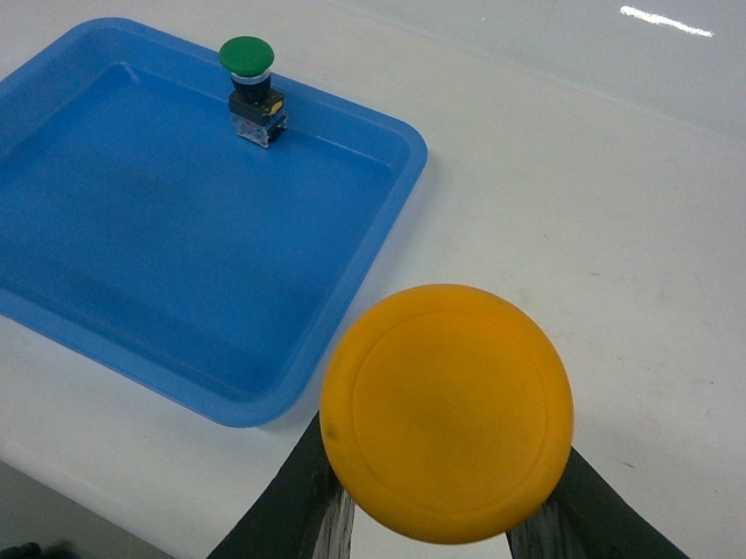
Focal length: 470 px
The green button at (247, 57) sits 12.8 in from the camera.
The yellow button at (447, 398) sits 2.7 in from the camera.
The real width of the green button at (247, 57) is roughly 1.5 in.
